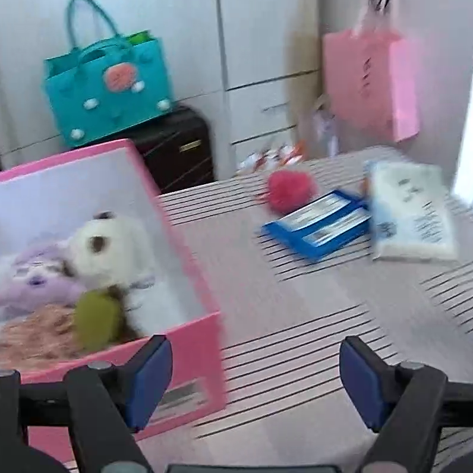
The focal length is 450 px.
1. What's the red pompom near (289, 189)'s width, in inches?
Approx. 2.6 in.
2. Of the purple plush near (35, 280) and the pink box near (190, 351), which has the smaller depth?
The pink box.
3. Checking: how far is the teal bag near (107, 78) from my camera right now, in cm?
Approx. 94.1 cm.
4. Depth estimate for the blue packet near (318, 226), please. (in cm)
Approx. 49.3 cm.
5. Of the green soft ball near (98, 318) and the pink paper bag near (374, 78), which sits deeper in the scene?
The pink paper bag.
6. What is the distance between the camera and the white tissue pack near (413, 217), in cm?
Approx. 47.0 cm.
